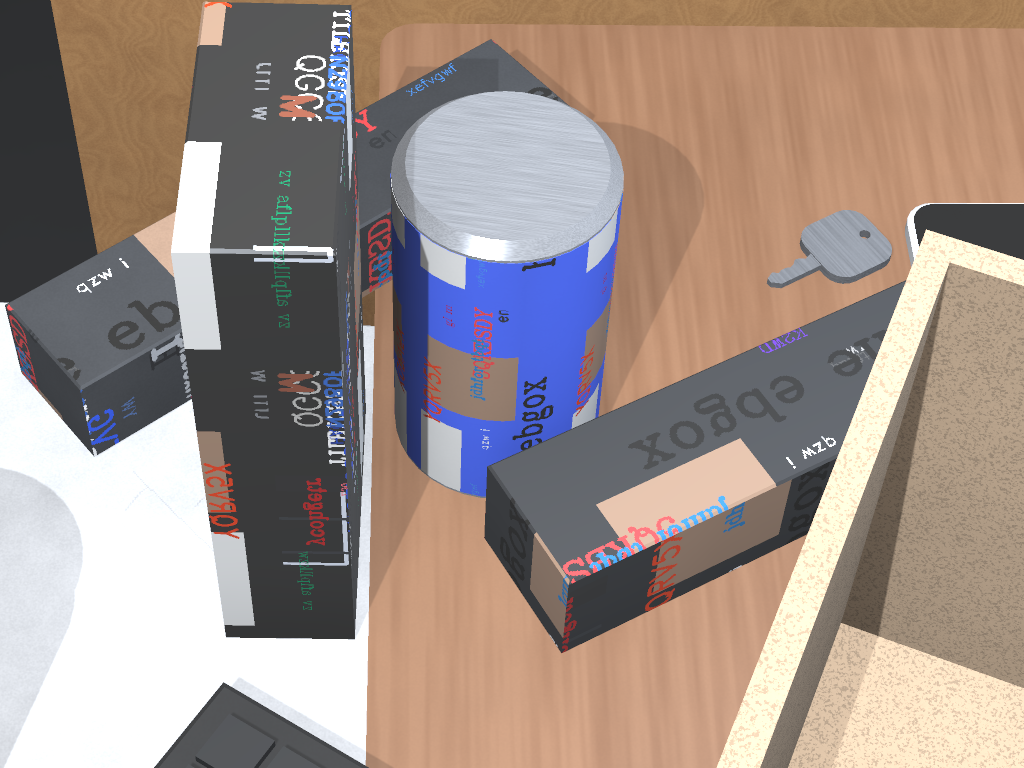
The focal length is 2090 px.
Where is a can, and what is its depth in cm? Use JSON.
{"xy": [499, 279], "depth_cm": 57.8}
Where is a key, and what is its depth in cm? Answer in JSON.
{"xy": [838, 250], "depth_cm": 73.2}
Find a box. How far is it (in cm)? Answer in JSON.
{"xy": [275, 312], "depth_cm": 51.0}
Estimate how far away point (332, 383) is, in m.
0.533
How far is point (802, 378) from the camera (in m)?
0.649
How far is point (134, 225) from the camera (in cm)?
115.5
